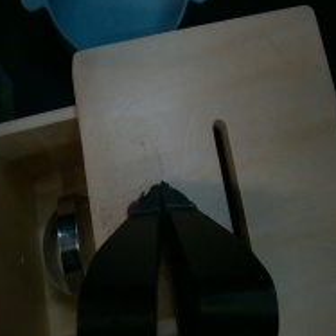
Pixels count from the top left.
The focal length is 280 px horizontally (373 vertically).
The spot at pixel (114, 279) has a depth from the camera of 7.6 cm.
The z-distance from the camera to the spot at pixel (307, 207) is 13.6 cm.
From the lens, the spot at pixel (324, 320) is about 12.9 cm away.
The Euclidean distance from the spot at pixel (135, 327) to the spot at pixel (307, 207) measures 10.0 cm.
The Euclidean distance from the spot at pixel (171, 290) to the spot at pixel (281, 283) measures 5.1 cm.
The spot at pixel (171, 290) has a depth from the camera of 11.5 cm.
